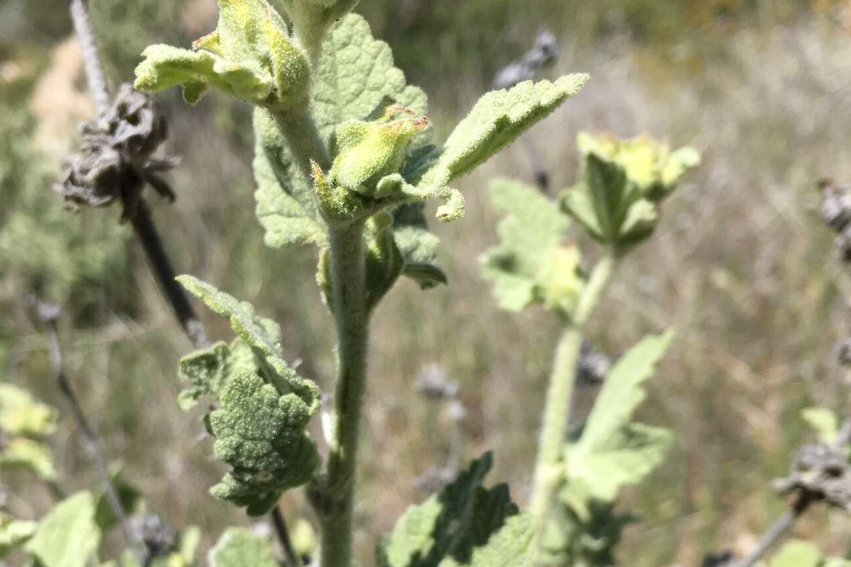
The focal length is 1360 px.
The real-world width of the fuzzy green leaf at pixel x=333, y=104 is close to 3.8 cm.
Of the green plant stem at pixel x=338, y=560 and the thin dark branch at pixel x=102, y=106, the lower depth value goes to the green plant stem.
